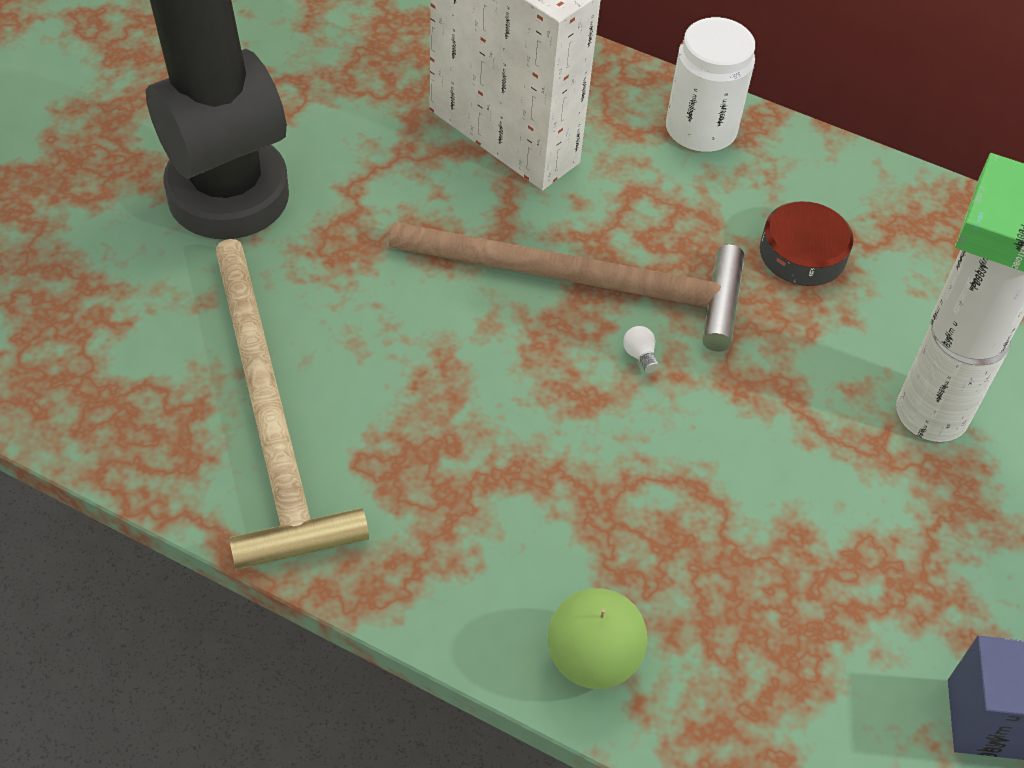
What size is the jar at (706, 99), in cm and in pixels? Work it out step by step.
Physical span ≈ 13.2 cm
Endpoints: (695, 150), (725, 19)
Span in the image = √((725 - 695)² + (150 - 19)²) = 134 px
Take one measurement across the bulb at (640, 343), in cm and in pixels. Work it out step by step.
Physical span ≈ 3.7 cm
Endpoints: (628, 330), (656, 360)
Span in the image = √((656 - 628)² + (360 - 330)²) = 41 px
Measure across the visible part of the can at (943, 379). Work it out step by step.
Physical span ≈ 6.4 cm
Endpoints: (912, 365), (983, 397)
Span in the image = √((983 - 912)² + (397 - 365)²) = 78 px
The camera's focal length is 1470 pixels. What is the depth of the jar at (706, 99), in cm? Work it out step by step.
Depth = focal length × physical span / span in the image = 1470 × 13.2 / 134 = 144.8 cm
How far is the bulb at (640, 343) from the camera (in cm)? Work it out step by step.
Depth = focal length × physical span / span in the image = 1470 × 3.7 / 41 = 132.7 cm
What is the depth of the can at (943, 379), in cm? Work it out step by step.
Depth = focal length × physical span / span in the image = 1470 × 6.4 / 78 = 120.6 cm
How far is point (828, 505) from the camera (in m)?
1.26
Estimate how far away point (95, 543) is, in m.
2.17
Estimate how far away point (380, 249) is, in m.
1.40
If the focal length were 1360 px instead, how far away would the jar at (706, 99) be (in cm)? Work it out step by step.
Depth = focal length × physical span / span in the image = 1360 × 13.2 / 134 = 134.0 cm
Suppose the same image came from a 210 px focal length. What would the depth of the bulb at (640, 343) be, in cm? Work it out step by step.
Depth = focal length × physical span / span in the image = 210 × 3.7 / 41 = 19.0 cm
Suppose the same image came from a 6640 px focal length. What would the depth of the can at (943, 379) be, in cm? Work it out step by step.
Depth = focal length × physical span / span in the image = 6640 × 6.4 / 78 = 544.8 cm
